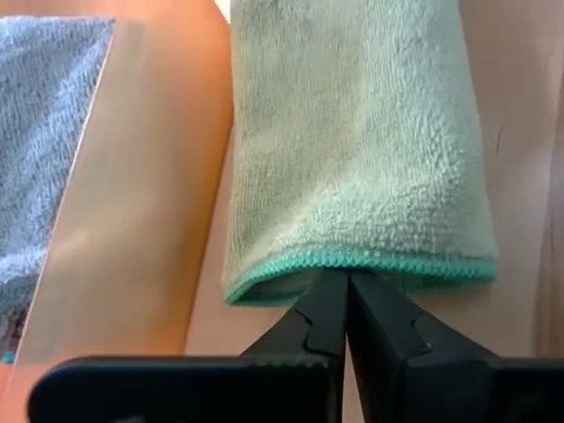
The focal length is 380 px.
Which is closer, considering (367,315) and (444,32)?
(367,315)

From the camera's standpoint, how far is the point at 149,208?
0.478 ft

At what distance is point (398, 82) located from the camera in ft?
0.36

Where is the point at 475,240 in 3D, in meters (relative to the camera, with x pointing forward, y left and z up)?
(0.097, -0.052, -0.008)

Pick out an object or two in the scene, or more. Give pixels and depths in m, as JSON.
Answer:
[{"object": "grey towel", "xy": [8, 176], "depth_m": 0.167}]

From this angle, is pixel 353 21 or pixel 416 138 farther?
pixel 353 21

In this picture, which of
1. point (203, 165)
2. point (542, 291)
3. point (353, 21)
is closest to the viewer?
point (542, 291)

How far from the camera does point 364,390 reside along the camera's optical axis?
0.08 meters

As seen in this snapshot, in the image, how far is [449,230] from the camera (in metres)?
0.10

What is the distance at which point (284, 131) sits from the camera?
0.13m

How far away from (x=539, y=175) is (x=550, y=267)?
0.03 m

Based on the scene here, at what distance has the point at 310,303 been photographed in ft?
0.25

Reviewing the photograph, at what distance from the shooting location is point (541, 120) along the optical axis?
112mm

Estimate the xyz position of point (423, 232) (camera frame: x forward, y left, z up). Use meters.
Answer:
(0.096, -0.037, -0.005)

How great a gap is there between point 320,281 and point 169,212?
0.08m

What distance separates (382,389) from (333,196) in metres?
0.06

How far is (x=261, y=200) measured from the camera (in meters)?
0.12

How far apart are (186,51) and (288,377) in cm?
15.2
